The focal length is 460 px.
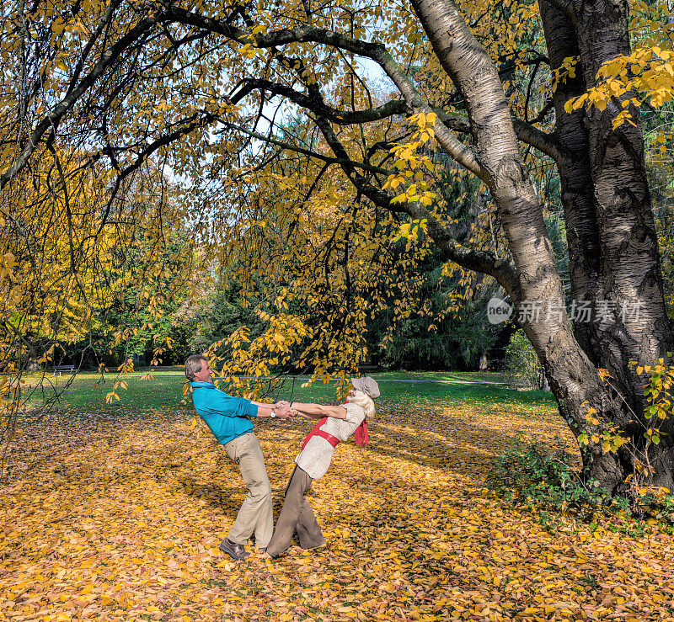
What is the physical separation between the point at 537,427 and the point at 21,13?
980 centimetres

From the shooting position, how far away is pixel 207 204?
7723 mm

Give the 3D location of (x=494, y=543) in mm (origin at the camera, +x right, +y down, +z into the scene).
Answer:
(1343, 1987, 3943)

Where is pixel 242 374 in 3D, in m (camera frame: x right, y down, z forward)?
(-1.31, 0.88, 6.38)

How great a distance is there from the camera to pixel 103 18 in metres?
3.57

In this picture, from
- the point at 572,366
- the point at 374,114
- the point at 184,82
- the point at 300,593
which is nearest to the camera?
the point at 300,593

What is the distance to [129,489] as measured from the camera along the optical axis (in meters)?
5.83

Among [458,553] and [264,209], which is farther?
[264,209]

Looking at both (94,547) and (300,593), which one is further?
(94,547)

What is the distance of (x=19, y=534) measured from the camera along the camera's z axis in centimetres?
443

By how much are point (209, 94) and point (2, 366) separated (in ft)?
13.2

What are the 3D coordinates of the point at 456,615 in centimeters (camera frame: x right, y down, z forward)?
(76, 195, 296)

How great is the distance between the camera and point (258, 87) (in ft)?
18.4

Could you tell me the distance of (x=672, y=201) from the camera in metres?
11.8

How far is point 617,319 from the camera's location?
4082 mm

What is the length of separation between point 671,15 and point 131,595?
8.85m

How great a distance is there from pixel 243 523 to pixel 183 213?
5.93 meters

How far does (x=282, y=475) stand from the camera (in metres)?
6.36

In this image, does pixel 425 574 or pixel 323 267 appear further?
pixel 323 267

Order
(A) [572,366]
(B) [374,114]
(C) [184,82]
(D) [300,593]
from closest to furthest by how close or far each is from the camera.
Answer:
(D) [300,593], (A) [572,366], (B) [374,114], (C) [184,82]

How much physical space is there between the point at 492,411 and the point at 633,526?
789 cm

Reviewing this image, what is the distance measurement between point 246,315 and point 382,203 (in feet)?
43.2

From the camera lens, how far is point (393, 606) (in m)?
3.12
